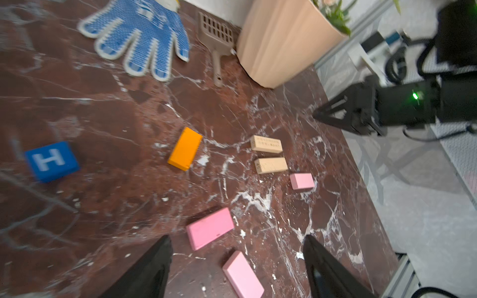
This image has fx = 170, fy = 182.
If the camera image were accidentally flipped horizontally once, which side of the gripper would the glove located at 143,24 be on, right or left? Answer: right
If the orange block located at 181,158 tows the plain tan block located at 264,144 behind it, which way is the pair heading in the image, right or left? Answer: left
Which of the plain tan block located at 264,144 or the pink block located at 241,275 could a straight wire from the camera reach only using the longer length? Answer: the plain tan block
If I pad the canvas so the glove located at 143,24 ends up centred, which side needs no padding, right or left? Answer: right
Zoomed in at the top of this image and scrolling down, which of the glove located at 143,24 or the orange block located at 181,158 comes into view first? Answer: the glove
